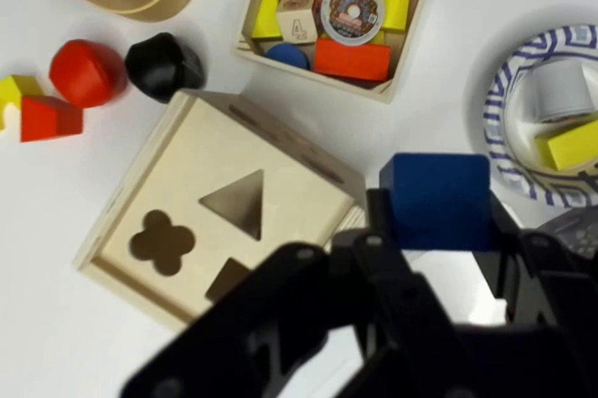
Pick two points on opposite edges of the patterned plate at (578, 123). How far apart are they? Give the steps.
Physical size ≈ 14.8 cm
Opposite edges: (570, 26), (585, 206)
Apparent size = √((585 - 570)² + (206 - 26)²) = 181 px
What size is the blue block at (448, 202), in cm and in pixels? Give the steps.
Physical size ≈ 3.1 cm
Opposite edges: (391, 201), (489, 203)
Apparent size = √((489 - 391)² + (203 - 201)²) = 98 px
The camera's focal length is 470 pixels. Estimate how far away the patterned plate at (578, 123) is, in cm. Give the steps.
Distance = focal length × physical size / apparent size = 470 × 14.8 / 181 = 38.4 cm
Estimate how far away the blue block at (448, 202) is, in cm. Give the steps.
Distance = focal length × physical size / apparent size = 470 × 3.1 / 98 = 14.9 cm
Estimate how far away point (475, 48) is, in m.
0.417
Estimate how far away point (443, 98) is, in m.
0.424
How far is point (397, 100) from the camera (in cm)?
42.6
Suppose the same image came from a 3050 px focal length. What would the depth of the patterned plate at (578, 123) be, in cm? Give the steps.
Distance = focal length × physical size / apparent size = 3050 × 14.8 / 181 = 249.4 cm
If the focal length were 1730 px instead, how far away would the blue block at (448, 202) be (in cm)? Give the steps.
Distance = focal length × physical size / apparent size = 1730 × 3.1 / 98 = 54.7 cm
